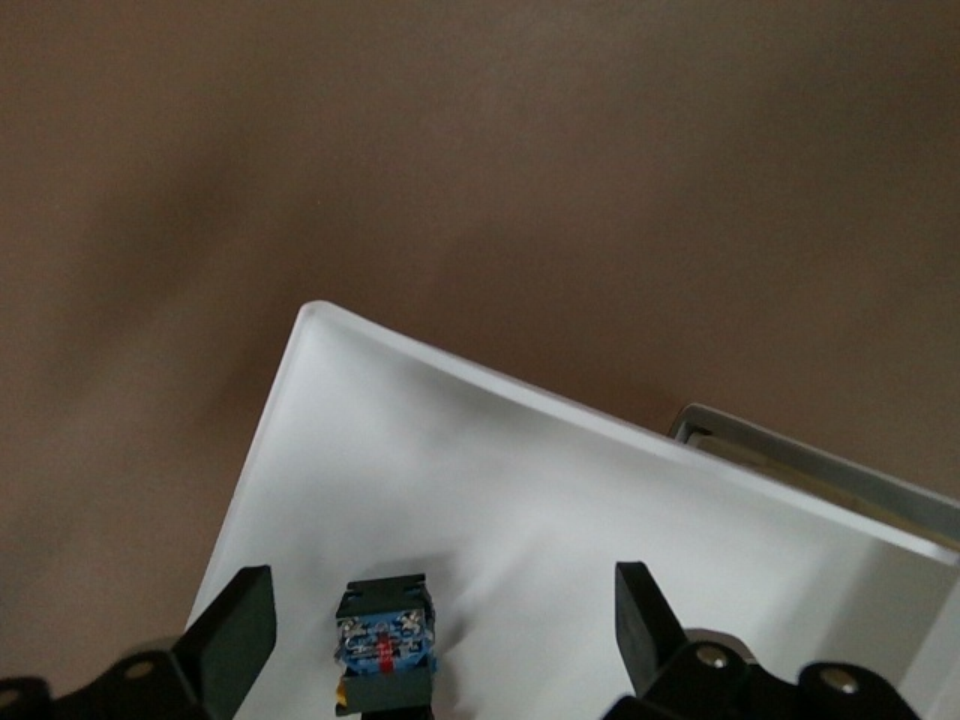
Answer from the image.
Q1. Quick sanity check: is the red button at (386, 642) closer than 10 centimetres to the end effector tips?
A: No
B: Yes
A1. B

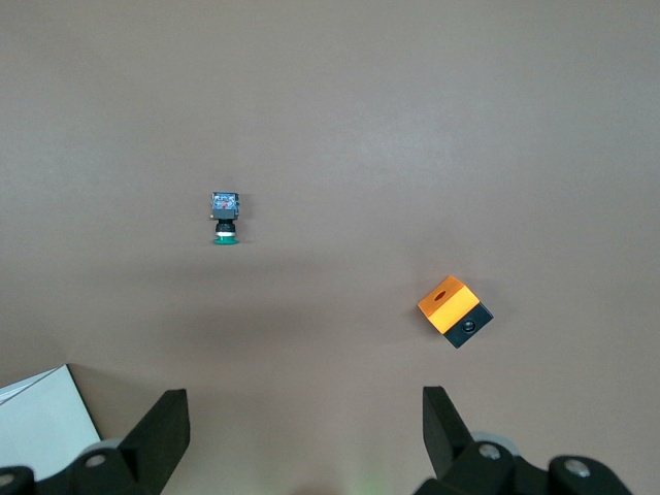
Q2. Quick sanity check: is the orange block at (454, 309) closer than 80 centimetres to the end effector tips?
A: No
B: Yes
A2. B

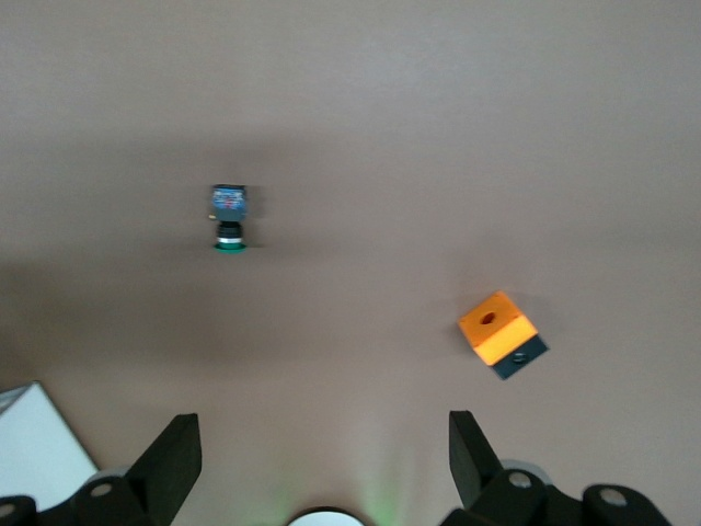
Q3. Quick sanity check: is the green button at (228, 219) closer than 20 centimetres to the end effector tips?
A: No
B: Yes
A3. A

